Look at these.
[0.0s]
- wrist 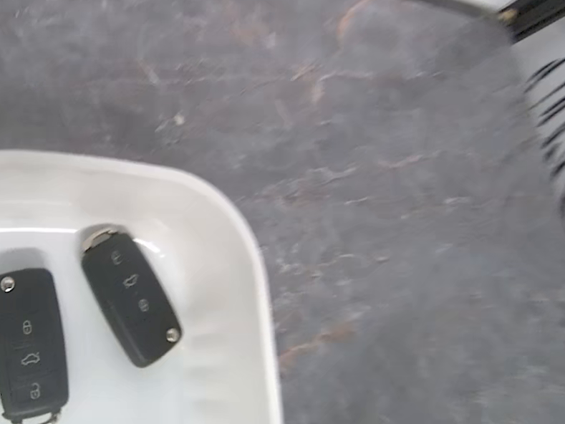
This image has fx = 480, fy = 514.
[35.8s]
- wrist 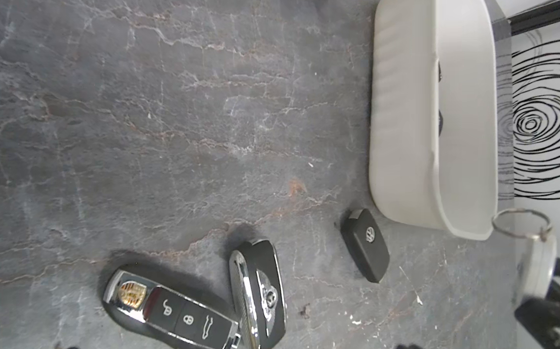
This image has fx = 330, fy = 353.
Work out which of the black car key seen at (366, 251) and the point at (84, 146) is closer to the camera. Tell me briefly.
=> Should be the point at (84, 146).
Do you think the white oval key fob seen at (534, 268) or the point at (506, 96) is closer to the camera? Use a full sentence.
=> The closer one is the white oval key fob seen at (534, 268).
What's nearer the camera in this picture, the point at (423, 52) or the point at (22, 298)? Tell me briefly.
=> The point at (22, 298) is closer.
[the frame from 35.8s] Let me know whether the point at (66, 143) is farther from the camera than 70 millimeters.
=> Yes.
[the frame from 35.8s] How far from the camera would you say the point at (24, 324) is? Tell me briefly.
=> Approximately 126 millimeters.
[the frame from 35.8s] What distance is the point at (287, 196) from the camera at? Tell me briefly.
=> 246 millimeters.
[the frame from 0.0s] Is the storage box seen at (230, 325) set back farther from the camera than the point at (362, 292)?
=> No.
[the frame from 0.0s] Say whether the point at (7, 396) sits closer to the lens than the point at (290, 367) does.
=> Yes.
